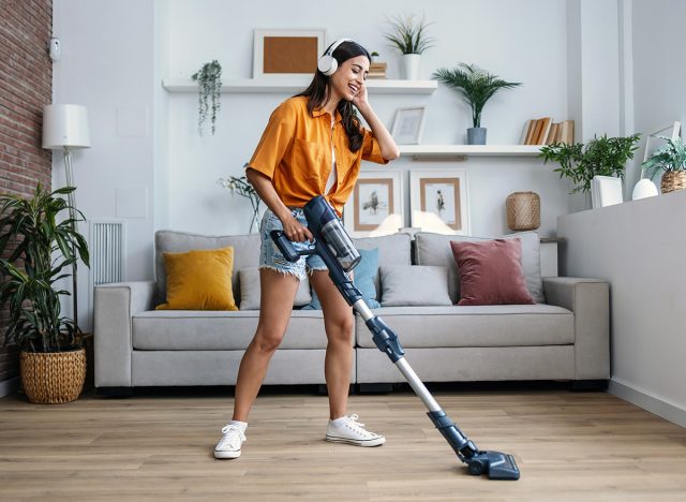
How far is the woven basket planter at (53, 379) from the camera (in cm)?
334.8
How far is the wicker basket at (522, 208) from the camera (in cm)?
445.3
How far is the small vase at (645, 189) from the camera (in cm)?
348.2
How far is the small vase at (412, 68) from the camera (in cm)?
446.1
